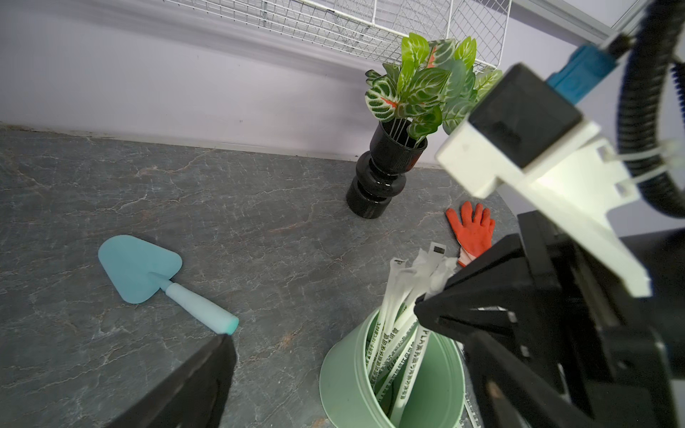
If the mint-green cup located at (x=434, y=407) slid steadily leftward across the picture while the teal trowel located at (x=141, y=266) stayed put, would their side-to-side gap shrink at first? yes
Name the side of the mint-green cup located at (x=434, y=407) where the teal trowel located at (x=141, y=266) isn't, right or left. right
